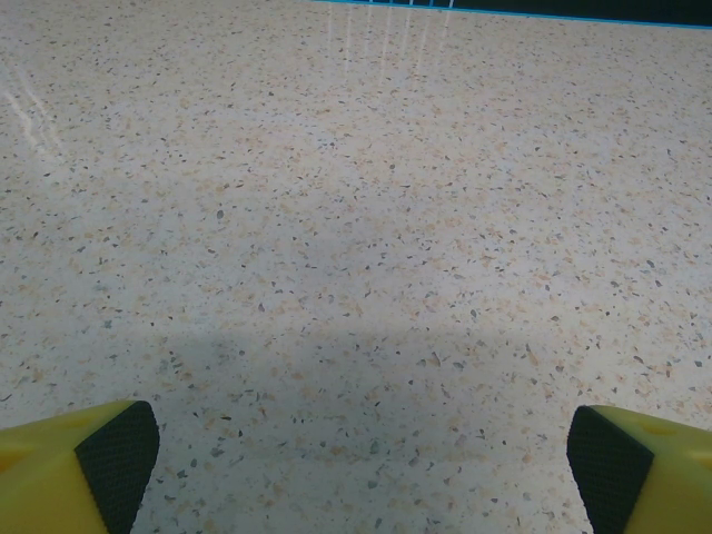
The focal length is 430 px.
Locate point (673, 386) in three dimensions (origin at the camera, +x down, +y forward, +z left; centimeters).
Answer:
(4.9, 17.3, -12.9)

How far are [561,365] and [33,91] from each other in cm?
32.9

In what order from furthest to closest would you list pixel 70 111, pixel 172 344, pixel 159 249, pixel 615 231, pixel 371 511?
pixel 70 111, pixel 615 231, pixel 159 249, pixel 172 344, pixel 371 511

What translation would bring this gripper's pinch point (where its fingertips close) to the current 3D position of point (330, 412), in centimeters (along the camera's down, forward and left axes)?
(1.9, 6.4, 1.0)

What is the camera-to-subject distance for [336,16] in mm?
355

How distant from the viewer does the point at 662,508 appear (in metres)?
0.066

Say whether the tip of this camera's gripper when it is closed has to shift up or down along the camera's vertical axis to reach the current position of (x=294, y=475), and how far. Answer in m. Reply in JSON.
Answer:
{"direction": "down", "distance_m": 0.036}

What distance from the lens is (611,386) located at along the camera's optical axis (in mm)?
171

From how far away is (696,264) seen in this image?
0.214 meters

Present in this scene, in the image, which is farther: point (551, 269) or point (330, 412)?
point (551, 269)

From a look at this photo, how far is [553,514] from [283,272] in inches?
5.37

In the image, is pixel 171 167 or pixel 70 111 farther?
pixel 70 111

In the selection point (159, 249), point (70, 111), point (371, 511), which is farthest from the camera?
point (70, 111)

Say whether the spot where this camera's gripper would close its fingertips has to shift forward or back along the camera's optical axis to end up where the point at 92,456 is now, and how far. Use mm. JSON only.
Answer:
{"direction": "back", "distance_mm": 21}

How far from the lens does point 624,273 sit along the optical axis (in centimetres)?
20.7

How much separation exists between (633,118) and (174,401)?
325 millimetres

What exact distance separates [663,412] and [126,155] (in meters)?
0.279

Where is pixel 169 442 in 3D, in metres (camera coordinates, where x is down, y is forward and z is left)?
(0.060, 0.147, 0.064)

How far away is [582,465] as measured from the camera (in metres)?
0.087

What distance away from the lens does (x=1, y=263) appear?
7.32 inches

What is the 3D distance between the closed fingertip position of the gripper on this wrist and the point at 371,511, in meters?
0.065

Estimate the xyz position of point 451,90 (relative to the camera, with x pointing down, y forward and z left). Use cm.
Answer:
(-12.1, 29.7, -6.5)

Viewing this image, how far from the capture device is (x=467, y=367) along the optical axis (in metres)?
0.172

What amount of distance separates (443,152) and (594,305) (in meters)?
0.118

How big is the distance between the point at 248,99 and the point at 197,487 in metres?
0.223

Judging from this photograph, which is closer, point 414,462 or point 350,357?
point 414,462

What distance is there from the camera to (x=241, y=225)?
20.9 cm
